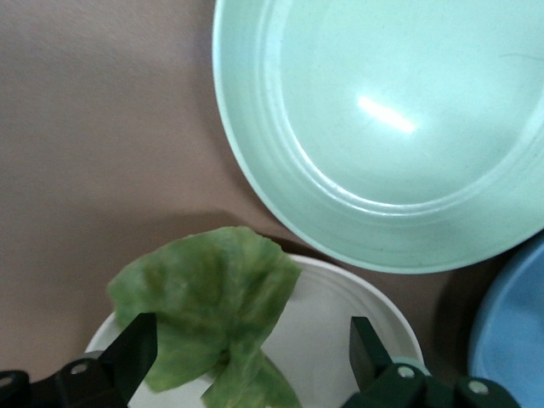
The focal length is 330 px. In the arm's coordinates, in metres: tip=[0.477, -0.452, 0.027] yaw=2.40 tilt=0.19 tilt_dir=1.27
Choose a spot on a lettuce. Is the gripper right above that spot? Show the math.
Lettuce: at (208, 311)
Going straight down, the gripper lands at: (254, 332)
Offset right in the picture ~ -0.020 m
Offset up in the picture ~ 0.018 m
Picture right, in the arm's axes = (cos(yaw), sin(yaw)) = (cos(2.40), sin(2.40)) = (-0.737, 0.675)
Picture up, in the arm's axes = (-sin(yaw), cos(yaw)) = (-0.675, -0.737)
Move = offset right * picture right + offset up * picture up = -0.020 * (-0.737, 0.675) + 0.018 * (-0.675, -0.737) = (0.003, -0.027) m
Target = tip + move = (0.477, -0.452) + (0.003, -0.027) = (0.480, -0.479) m
Length of the move = sqrt(0.003**2 + (-0.027)**2) = 0.027 m
Lined up (within 0.02 m)? 0.027 >= 0.02, so no
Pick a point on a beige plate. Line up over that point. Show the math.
Beige plate: at (340, 311)
Going straight down, the gripper lands at: (254, 332)
Offset right in the picture ~ 0.051 m
Offset up in the picture ~ -0.007 m (measured parallel to the ground, though from here the point appears above the landing spot)
Picture right, in the arm's axes = (cos(yaw), sin(yaw)) = (cos(2.40), sin(2.40)) = (-0.737, 0.675)
Picture up, in the arm's axes = (-sin(yaw), cos(yaw)) = (-0.675, -0.737)
Move = offset right * picture right + offset up * picture up = 0.051 * (-0.737, 0.675) + (-0.007) * (-0.675, -0.737) = (-0.033, 0.040) m
Target = tip + move = (0.477, -0.452) + (-0.033, 0.040) = (0.444, -0.412) m
Length of the move = sqrt((-0.033)**2 + 0.040**2) = 0.052 m
Already lined up (within 0.02 m)? 0.052 >= 0.02, so no
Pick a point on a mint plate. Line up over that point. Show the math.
Mint plate: at (383, 127)
Going straight down, the gripper lands at: (254, 332)
Offset right in the picture ~ 0.069 m
Offset up in the picture ~ 0.097 m
Picture right, in the arm's axes = (cos(yaw), sin(yaw)) = (cos(2.40), sin(2.40)) = (-0.737, 0.675)
Picture up, in the arm's axes = (-sin(yaw), cos(yaw)) = (-0.675, -0.737)
Move = offset right * picture right + offset up * picture up = 0.069 * (-0.737, 0.675) + 0.097 * (-0.675, -0.737) = (-0.116, -0.025) m
Target = tip + move = (0.477, -0.452) + (-0.116, -0.025) = (0.361, -0.477) m
Length of the move = sqrt((-0.116)**2 + (-0.025)**2) = 0.119 m
Already lined up (within 0.02 m)? 0.119 >= 0.02, so no
